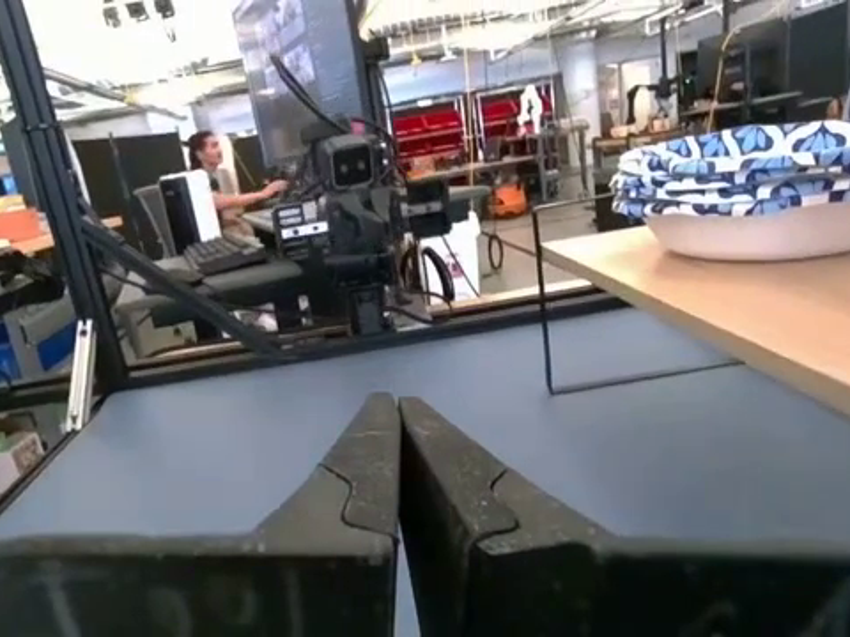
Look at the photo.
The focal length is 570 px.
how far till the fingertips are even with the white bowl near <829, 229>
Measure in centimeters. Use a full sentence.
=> The remaining forward travel before the fingers are even with the white bowl near <829, 229> is 23.0 centimeters.
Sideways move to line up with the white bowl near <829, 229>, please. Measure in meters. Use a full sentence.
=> The horizontal offset in the image from the tool tip to the white bowl near <829, 229> is 0.273 meters right.
